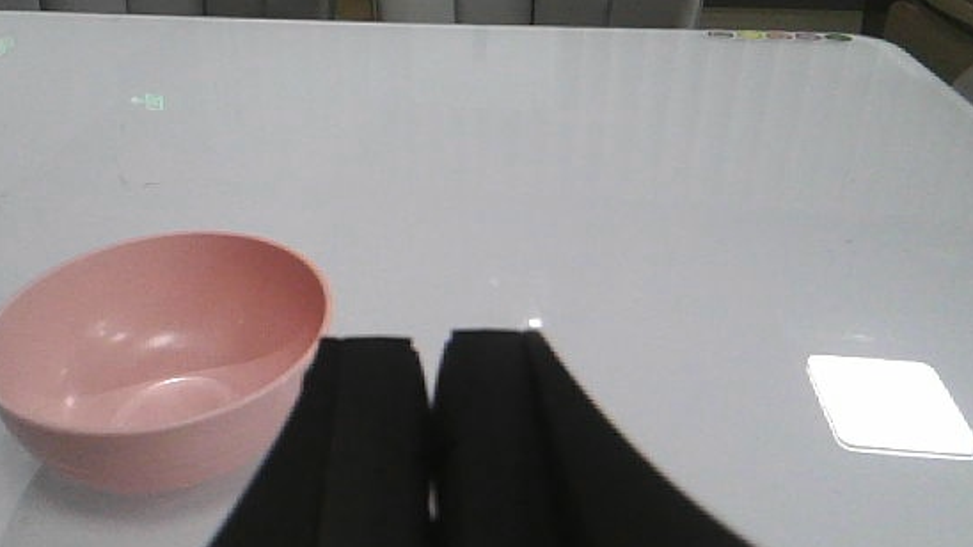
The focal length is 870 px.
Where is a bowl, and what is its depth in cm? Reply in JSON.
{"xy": [144, 366], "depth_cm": 37.5}
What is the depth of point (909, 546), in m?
0.312
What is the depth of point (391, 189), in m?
0.564
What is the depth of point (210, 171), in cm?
58.8
